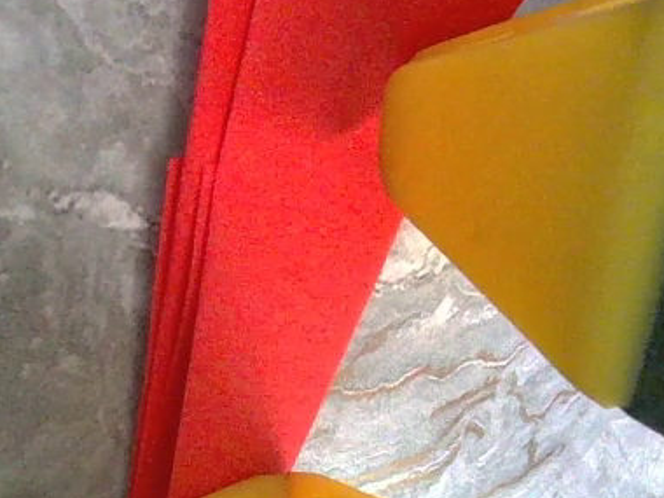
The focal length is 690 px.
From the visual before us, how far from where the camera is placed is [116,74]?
6.7 centimetres

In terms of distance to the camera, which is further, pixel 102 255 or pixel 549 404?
pixel 549 404

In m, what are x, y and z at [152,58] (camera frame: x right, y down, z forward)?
(-0.019, -0.020, 0.070)

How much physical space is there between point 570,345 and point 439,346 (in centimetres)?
6.2

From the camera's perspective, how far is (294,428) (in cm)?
9.8

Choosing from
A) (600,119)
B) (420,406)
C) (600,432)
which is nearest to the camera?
(600,119)

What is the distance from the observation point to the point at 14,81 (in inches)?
2.38

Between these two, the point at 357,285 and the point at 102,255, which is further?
the point at 357,285

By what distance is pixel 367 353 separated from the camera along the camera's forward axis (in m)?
0.109

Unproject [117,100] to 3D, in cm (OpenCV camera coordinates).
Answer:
(-2.2, -1.5, 6.8)

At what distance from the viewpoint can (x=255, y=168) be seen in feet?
0.265

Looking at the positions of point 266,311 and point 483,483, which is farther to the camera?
point 483,483

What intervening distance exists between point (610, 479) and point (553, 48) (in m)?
0.187

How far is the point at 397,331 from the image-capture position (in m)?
0.113

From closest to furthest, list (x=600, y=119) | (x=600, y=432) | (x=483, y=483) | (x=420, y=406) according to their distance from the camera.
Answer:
(x=600, y=119)
(x=420, y=406)
(x=483, y=483)
(x=600, y=432)

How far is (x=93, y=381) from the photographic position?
0.074 meters

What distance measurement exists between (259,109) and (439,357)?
64 mm

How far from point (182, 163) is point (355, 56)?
0.087ft

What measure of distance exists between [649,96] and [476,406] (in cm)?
9.6

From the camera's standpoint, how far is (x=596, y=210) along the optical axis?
59 mm

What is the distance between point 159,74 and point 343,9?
25 mm

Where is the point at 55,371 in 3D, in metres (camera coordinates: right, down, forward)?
(-0.030, 0.013, 0.071)

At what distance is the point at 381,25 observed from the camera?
0.087 metres
